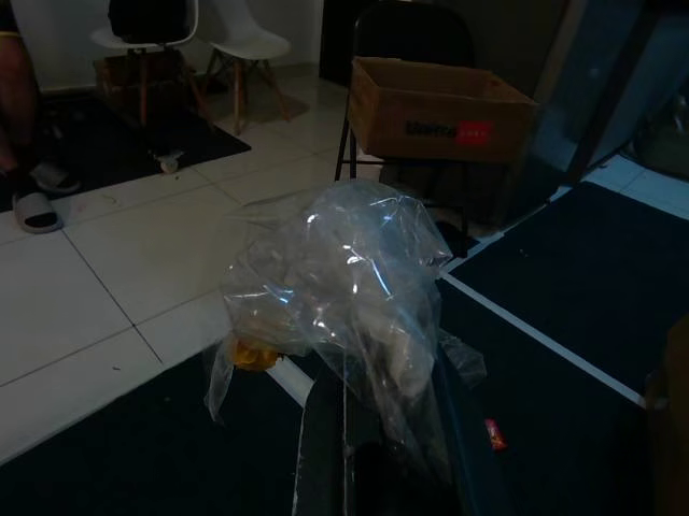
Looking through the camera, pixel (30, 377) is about 997 mm away.
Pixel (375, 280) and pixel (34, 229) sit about 1648 mm from each other.
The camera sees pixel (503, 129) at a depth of 1165 mm.
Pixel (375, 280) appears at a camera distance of 82 mm.
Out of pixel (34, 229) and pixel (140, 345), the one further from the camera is pixel (34, 229).
